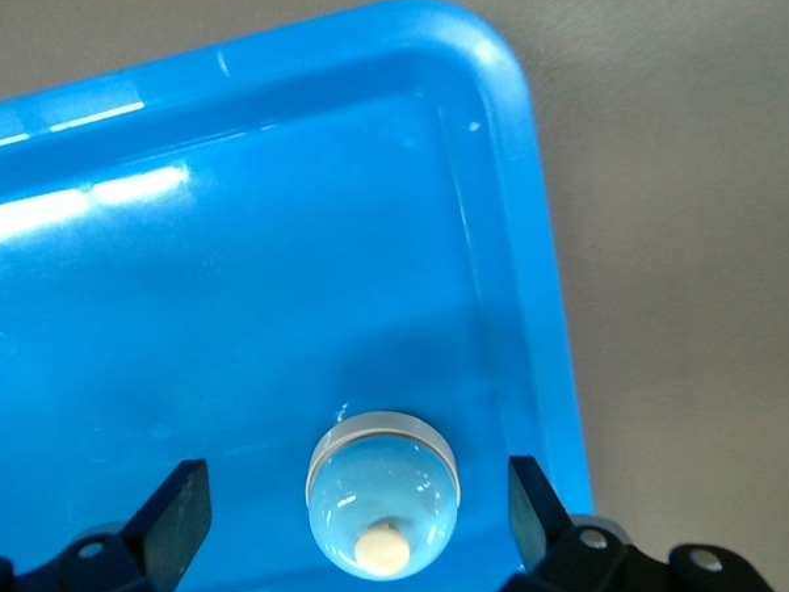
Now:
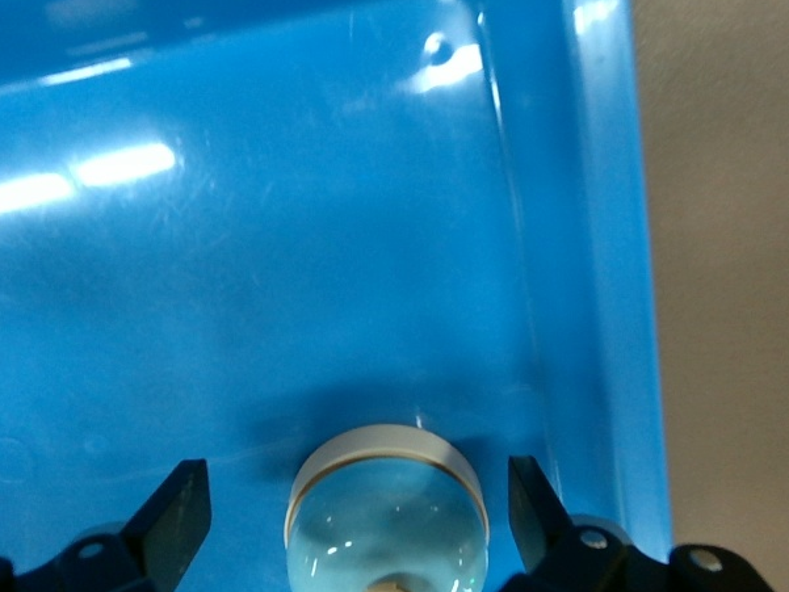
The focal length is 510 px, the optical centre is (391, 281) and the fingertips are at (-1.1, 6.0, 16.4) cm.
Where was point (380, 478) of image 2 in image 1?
[375, 451]
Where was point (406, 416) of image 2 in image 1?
[394, 404]
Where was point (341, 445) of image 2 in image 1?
[347, 427]
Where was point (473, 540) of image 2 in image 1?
[445, 495]
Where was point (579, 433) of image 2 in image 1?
[519, 409]
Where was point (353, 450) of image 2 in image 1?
[355, 431]
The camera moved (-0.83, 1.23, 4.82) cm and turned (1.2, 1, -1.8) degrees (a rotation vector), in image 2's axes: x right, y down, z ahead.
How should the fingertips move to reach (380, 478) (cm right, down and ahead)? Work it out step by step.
In image 1: (375, 451)
Lens distortion: small
With the camera's turn undone = (375, 451) rotated by (-1.2, -1, 1.8) degrees = (360, 462)
Parallax in x = 360 - 380 = -20 px
Pixels from centre = 360 - 391 = -31 px
Depth = (focal length · move right - pixels from centre · move ahead) / parallax = (510 · (-0.83) - (-31) · 4.82) / (-20) = (-423.3 - (-149.42)) / (-20) = -273.88 / (-20) = 13.7 cm
Right of the camera = (x - centre x) · depth / focal length = (380 - 391) · 13.7 / 510 = -0.3 cm
Down from the camera = (y - centre y) · depth / focal length = (478 - 281) · 13.7 / 510 = 5.3 cm
Offset = (right, down, depth) - fingertips = (-0.3, 5.3, 13.7) - (-1.1, 6.0, 16.4) = (0.8, -0.7, -2.7) cm
Is that point where the fingertips would close? maybe
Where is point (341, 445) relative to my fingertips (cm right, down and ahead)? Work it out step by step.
In image 1: (347, 427)
Lens distortion: small
With the camera's turn undone = (347, 427) rotated by (-1.2, -1, 1.8) degrees = (333, 437)
Parallax in x = 333 - 341 = -8 px, too small to triangulate
Estimated depth ≈ 15.8 cm
Right of the camera = (x - centre x) · depth / focal length = (341 - 391) · 15.8 / 510 = -1.5 cm
Down from the camera = (y - centre y) · depth / focal length = (445 - 281) · 15.8 / 510 = 5.1 cm
Offset = (right, down, depth) - fingertips = (-1.5, 5.1, 15.8) - (-1.1, 6.0, 16.4) = (-0.4, -0.9, -0.6) cm
Is that point where the fingertips would close? yes
